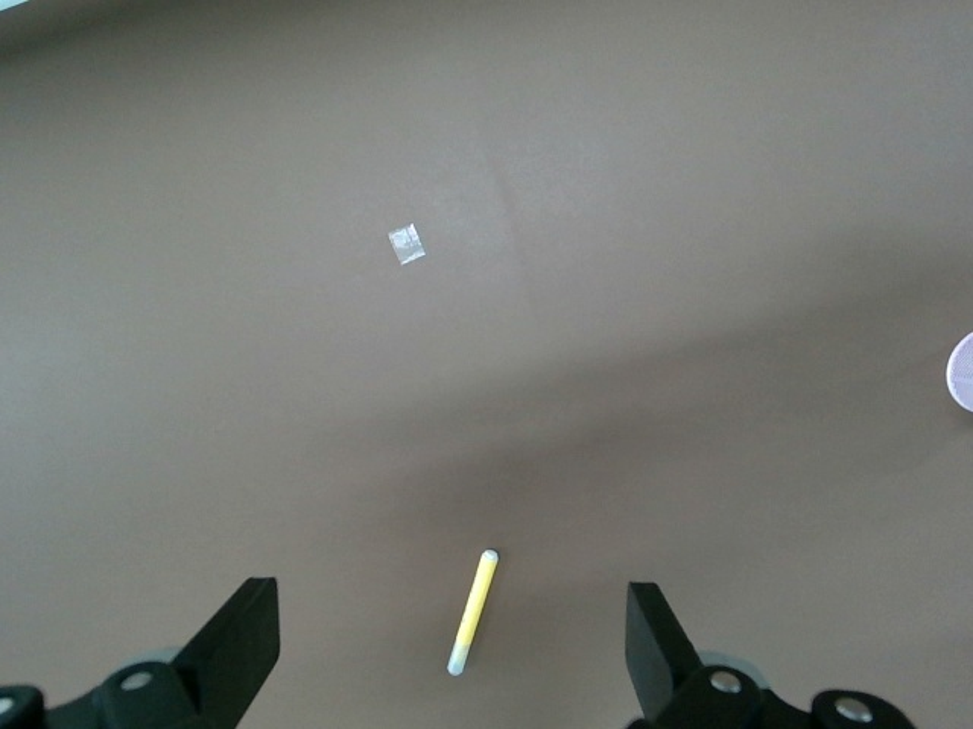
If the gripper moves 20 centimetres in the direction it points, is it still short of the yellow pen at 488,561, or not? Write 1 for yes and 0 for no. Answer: 1
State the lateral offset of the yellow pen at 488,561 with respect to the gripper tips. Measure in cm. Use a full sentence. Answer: The lateral offset of the yellow pen at 488,561 from the gripper fingertips is 0.7 centimetres to the right.
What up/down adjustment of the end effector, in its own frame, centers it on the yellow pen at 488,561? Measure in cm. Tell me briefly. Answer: You'd move 15.3 centimetres down.
